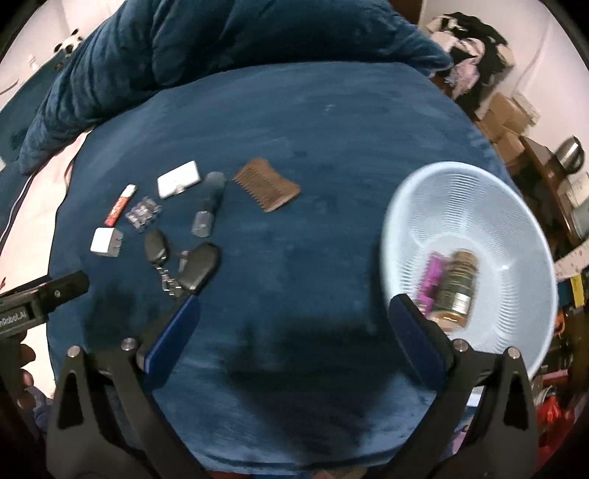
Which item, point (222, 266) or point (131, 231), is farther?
point (131, 231)

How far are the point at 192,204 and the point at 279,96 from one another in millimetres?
294

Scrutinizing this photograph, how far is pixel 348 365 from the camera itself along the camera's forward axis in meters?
0.189

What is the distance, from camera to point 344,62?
0.497 m

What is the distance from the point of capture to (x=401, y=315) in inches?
3.64

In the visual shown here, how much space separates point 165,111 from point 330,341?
0.576 metres

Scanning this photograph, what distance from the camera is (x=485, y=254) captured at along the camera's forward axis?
8.93 inches

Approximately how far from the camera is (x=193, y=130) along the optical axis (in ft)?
1.217

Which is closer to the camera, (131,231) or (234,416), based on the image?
(234,416)

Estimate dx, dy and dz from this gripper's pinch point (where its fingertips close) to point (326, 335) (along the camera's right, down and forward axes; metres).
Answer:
(0.032, 0.061, 0.075)

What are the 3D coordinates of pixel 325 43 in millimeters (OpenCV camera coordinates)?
(89, -515, 438)

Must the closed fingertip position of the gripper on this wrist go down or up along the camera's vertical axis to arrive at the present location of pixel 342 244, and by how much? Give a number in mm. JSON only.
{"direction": "up", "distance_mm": 27}

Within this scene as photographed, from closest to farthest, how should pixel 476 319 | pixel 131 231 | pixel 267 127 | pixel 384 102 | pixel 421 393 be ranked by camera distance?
1. pixel 421 393
2. pixel 476 319
3. pixel 131 231
4. pixel 267 127
5. pixel 384 102

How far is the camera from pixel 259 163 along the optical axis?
0.307 m

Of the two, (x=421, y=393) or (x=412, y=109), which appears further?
(x=412, y=109)

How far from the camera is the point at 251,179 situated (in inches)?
11.72

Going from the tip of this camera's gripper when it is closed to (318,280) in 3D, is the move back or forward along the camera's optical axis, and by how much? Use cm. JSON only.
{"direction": "forward", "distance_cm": 10.2}

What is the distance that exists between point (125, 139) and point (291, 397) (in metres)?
0.594

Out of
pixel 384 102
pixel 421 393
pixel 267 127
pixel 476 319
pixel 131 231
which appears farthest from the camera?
pixel 384 102

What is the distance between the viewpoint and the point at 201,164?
1.066ft

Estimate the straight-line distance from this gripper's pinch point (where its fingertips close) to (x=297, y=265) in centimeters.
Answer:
11.2

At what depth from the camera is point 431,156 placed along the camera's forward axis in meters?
0.313

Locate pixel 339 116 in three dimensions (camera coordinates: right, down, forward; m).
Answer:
(0.086, -0.218, 0.366)

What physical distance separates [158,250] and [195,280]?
0.246 feet

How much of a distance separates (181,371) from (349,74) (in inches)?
26.64

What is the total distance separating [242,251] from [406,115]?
409 mm

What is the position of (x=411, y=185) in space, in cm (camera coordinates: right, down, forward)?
(11.3, -4.8, 19.0)
